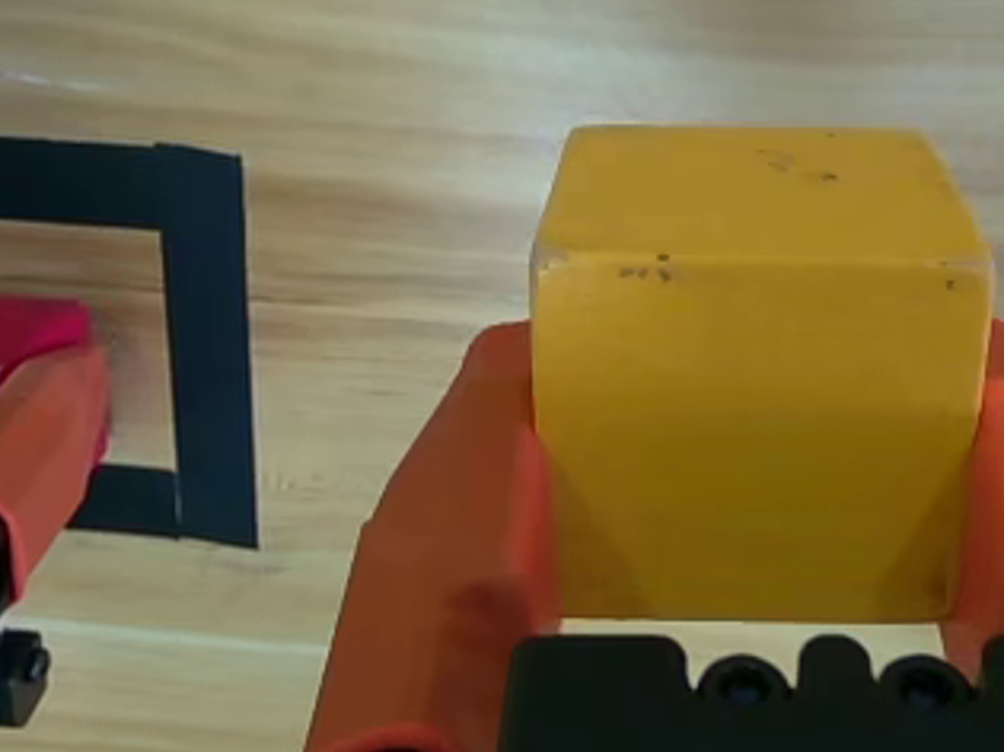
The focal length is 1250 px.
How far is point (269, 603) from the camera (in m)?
0.32
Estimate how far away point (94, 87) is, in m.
0.28
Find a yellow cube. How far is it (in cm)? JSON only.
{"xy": [760, 301], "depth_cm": 11.1}
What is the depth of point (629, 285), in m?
0.11
